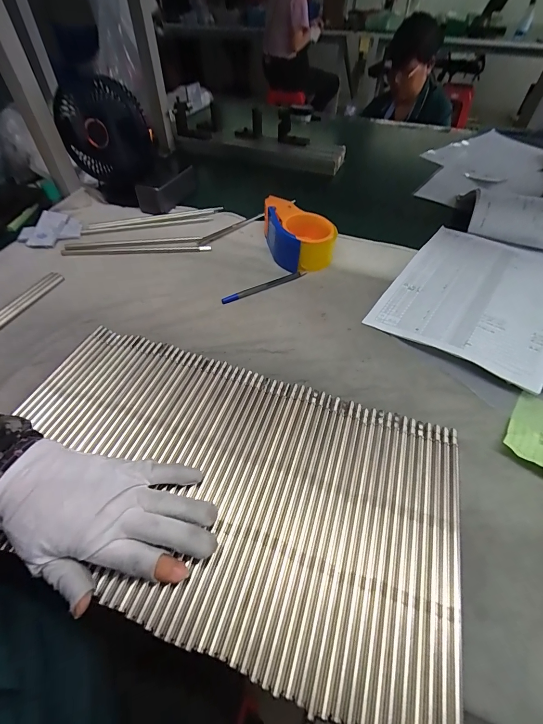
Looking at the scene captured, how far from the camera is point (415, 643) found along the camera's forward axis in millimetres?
229

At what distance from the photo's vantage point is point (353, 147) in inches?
47.29

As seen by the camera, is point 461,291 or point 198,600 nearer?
point 198,600

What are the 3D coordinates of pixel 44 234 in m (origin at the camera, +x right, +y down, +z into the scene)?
(-0.400, -0.225, 0.582)

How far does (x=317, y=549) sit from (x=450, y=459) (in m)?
0.156

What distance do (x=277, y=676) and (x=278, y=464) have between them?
0.477ft

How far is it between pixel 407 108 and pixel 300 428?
79.28 inches

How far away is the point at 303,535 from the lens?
0.272m

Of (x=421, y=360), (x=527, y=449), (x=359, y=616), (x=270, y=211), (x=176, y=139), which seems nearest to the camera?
(x=359, y=616)

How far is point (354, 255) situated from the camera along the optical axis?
54.7 cm

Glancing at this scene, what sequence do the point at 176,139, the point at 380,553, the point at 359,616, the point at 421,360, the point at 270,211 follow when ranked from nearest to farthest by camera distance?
the point at 359,616 → the point at 380,553 → the point at 421,360 → the point at 270,211 → the point at 176,139

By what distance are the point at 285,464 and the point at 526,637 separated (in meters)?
0.211

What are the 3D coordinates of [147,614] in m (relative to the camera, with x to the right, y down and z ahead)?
(-0.089, 0.180, 0.237)

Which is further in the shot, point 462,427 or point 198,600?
point 462,427

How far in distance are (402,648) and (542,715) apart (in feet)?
0.293

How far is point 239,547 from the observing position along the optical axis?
0.265m

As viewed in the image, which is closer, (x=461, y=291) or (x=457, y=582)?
(x=457, y=582)

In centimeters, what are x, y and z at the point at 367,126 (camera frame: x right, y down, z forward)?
(32.5, -79.9, 112.2)

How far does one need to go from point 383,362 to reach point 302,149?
0.680 m

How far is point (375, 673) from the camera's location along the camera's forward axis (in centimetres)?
22.0

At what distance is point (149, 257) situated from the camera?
558 millimetres

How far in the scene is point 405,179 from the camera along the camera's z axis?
132.5 cm

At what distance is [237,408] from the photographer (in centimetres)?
35.4
